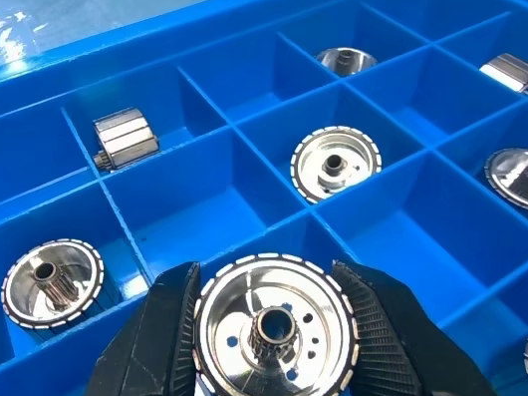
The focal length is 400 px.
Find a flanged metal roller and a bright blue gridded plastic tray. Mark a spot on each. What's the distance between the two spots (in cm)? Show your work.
Flanged metal roller: pixel (276, 352), depth ≈ 8.2 cm
Bright blue gridded plastic tray: pixel (224, 78), depth ≈ 19.0 cm
Difference in the image plane ≈ 9.9 cm
Depth difference = 19.0 − 8.2 = 10.8 cm
Distance = √(difference in the image plane² + depth difference²) = √(9.9² + 10.8²) = 14.7 cm
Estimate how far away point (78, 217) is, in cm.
14.6
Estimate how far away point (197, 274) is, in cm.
10.0
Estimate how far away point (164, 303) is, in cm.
8.1
